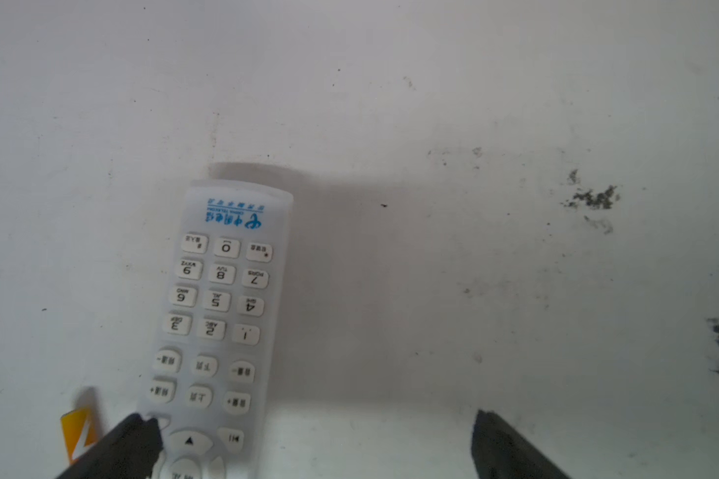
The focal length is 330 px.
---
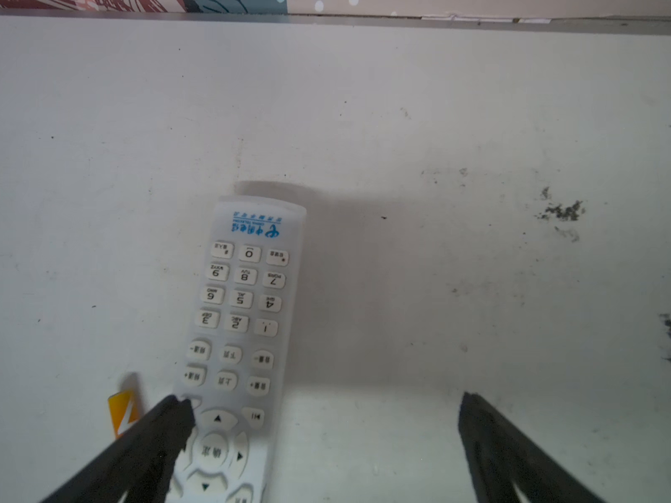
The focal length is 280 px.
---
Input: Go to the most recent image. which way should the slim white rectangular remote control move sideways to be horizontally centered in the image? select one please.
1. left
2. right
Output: 2.
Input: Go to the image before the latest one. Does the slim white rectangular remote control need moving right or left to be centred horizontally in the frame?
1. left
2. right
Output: 2.
